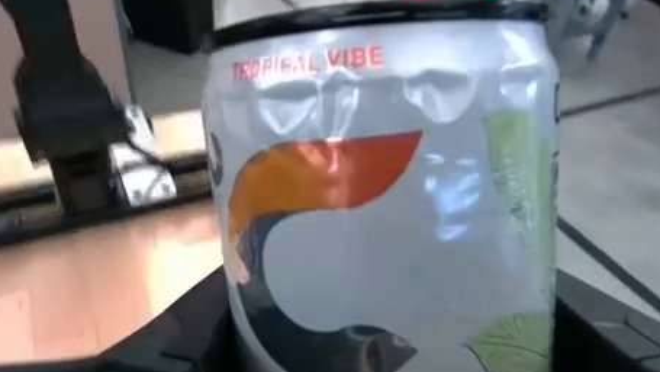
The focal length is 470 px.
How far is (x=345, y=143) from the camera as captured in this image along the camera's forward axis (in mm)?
61

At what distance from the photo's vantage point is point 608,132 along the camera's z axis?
2500 mm

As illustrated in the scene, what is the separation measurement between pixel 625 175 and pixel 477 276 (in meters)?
2.557

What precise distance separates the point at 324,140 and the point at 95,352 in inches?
16.27

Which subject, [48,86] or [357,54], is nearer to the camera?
[357,54]

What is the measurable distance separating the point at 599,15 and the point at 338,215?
156.59 inches

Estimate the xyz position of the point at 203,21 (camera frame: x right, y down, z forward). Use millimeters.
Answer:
(-707, -921, 2687)

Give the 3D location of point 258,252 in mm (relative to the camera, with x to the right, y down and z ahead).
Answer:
(-10, 10, 69)

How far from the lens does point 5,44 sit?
4.764ft

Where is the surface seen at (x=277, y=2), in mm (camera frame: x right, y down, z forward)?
(-369, -1299, 3395)

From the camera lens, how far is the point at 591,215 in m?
1.935

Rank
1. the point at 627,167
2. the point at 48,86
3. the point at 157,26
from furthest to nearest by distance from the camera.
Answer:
the point at 157,26 → the point at 627,167 → the point at 48,86

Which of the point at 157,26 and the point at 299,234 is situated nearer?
the point at 299,234

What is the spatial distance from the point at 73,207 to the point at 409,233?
51.1 cm

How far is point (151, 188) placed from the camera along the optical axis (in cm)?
52.8

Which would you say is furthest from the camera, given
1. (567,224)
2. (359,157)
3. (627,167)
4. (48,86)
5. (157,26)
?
(157,26)

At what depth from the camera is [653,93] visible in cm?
296.2

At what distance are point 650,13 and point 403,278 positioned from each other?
16.913 ft

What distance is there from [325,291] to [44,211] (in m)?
0.530

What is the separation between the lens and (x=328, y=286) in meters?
0.065

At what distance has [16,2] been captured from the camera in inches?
14.08

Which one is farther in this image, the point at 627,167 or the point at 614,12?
the point at 614,12

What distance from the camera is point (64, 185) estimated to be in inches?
18.82
